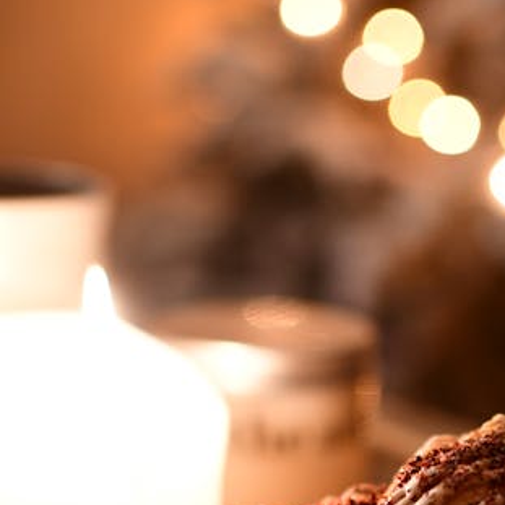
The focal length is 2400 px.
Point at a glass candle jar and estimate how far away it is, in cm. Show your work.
Location: (284, 393)
Endpoints: (237, 302), (336, 492)
Span in pixels = √((336 - 237)² + (492 - 302)²) = 214 px
Actual span ≈ 7.3 cm
Depth = focal length × actual span / span in pixels = 2400 × 7.3 / 214 = 81.9 cm
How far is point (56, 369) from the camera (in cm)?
69.2
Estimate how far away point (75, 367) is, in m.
0.695
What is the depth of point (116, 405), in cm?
70.0
